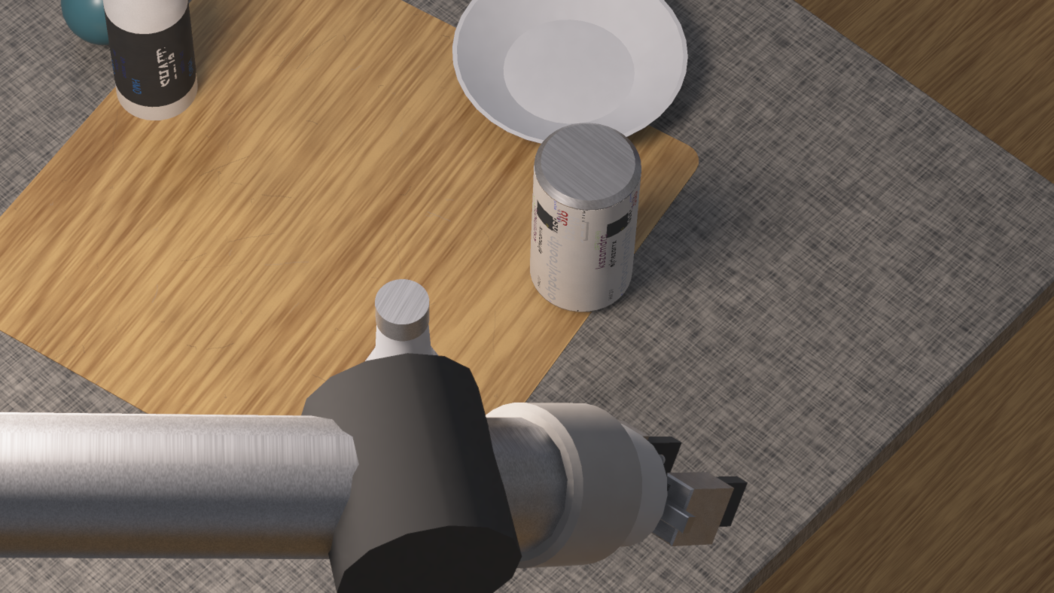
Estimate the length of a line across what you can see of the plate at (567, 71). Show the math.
Physical size ≈ 15.3 cm
Edges: (455, 71), (685, 71)
Apparent size = 685 − 455 = 230 px
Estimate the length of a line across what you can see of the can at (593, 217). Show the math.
Physical size ≈ 6.4 cm
Edges: (532, 215), (636, 219)
Apparent size = √((636 − 532)² + (219 − 215)²) = 104 px
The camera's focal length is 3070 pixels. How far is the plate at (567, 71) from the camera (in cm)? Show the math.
Depth = focal length × physical size ÷ apparent size = 3070 × 15.3 ÷ 230 = 204.2 cm
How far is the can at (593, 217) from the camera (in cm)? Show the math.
Depth = focal length × physical size ÷ apparent size = 3070 × 6.4 ÷ 104 = 188.9 cm
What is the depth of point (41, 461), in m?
1.265
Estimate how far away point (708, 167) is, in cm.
203.7
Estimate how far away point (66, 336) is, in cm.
195.1
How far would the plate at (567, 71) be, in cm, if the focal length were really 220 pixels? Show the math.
Depth = focal length × physical size ÷ apparent size = 220 × 15.3 ÷ 230 = 14.6 cm
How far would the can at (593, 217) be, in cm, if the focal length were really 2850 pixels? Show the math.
Depth = focal length × physical size ÷ apparent size = 2850 × 6.4 ÷ 104 = 175.4 cm
